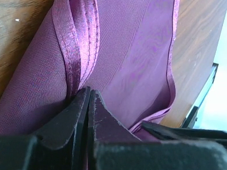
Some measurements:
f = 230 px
| fingertip approach distance the napkin near (136, 26) | 0.057 m. |
